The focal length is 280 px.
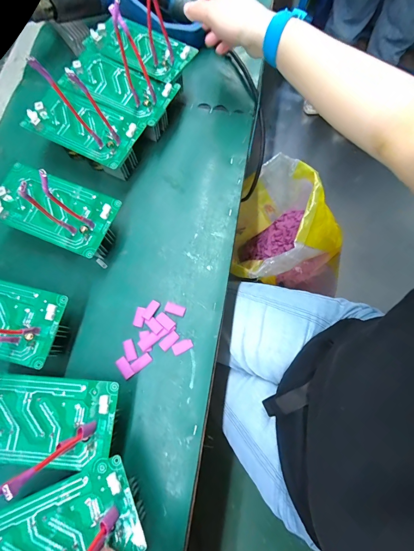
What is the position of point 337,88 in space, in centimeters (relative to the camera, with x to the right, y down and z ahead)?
(14.5, -20.7, 30.8)

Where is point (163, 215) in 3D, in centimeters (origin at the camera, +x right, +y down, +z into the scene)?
(-6.2, -8.4, 39.4)

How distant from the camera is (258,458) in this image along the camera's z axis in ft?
1.503

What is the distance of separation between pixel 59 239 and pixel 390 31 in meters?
1.258

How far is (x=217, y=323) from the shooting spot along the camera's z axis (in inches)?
13.72

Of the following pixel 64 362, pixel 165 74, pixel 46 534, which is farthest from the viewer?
pixel 165 74

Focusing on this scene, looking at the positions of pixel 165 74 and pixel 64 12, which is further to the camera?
pixel 64 12

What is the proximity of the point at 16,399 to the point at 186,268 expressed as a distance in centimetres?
23.2

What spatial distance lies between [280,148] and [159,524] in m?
1.500

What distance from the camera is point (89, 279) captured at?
371 millimetres

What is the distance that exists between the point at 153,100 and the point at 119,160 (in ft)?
0.326

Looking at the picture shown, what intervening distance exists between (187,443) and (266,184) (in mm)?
564

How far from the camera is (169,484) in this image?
30.5 cm

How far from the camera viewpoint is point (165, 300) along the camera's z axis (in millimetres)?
357

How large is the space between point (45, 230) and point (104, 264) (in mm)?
79

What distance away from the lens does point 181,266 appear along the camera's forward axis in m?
0.372

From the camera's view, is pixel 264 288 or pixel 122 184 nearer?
pixel 122 184

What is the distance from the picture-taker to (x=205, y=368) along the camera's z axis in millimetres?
335

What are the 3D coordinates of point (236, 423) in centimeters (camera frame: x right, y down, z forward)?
(5.1, 25.9, 48.7)

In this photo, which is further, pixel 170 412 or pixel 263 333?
pixel 263 333

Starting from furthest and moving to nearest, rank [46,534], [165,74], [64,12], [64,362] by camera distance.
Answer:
[64,12] → [165,74] → [64,362] → [46,534]

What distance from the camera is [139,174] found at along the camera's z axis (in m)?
0.407

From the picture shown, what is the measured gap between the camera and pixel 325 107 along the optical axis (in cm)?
34.2
